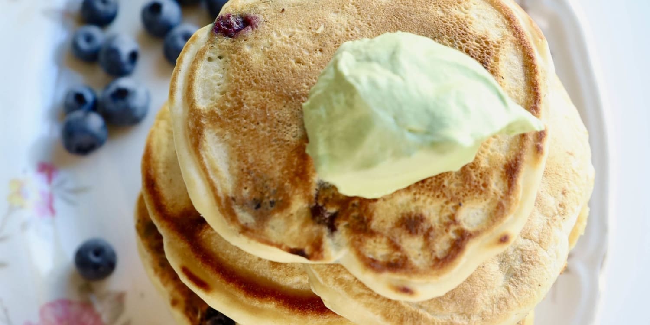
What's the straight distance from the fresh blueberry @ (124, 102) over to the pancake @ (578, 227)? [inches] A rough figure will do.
6

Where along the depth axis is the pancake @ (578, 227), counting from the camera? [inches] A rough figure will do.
9

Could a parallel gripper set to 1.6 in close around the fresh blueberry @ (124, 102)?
yes

